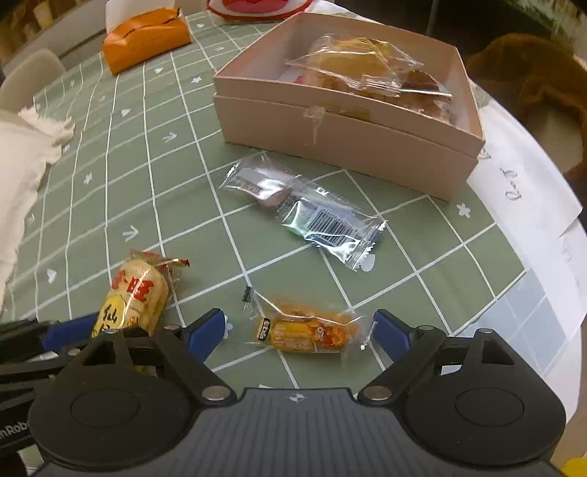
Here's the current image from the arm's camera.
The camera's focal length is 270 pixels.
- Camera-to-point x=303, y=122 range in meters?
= 0.183
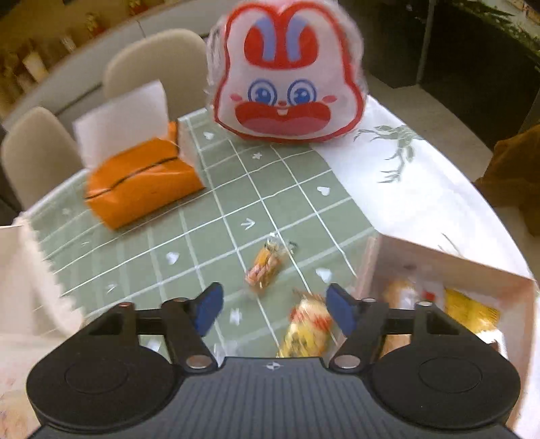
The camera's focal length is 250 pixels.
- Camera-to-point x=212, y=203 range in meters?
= 0.318
